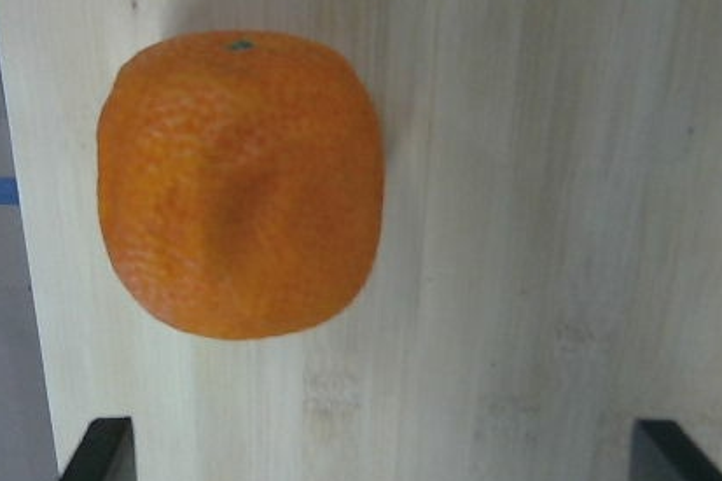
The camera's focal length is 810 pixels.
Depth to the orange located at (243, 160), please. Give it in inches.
6.7 inches
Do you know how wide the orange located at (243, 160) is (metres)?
0.066 metres
